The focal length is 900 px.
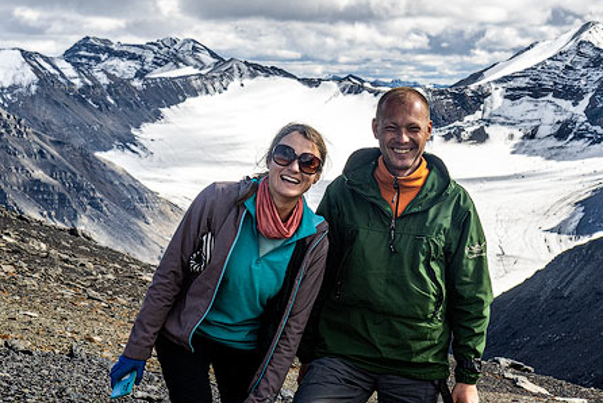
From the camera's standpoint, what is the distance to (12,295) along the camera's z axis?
15.6 metres

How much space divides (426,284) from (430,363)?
0.49 meters

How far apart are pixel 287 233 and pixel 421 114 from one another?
1032 millimetres

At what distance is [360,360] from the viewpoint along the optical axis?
17.2ft

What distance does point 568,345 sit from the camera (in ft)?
232

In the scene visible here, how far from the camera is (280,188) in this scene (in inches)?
198

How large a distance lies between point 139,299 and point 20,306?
3531mm

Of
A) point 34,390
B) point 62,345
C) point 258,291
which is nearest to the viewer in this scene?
point 258,291

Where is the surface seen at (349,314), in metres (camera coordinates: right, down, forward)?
(0.28, 0.67, 5.28)

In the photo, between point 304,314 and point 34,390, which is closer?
point 304,314

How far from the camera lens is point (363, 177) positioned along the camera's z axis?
211 inches

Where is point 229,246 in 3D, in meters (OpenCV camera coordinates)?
(-0.40, 0.26, 5.04)

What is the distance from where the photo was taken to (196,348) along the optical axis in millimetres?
5148

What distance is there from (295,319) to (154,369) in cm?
752

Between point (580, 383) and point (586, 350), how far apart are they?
1095 centimetres

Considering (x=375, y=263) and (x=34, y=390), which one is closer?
(x=375, y=263)

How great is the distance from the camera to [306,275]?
506 centimetres

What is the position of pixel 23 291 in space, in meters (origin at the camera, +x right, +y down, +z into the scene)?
(-4.93, 1.61, 16.06)

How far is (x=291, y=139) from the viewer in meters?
5.16

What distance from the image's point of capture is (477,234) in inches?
209

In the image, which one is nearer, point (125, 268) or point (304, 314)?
point (304, 314)

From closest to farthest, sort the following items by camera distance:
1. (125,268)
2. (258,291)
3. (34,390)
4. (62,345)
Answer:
(258,291) < (34,390) < (62,345) < (125,268)

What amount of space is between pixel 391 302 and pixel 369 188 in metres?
0.68
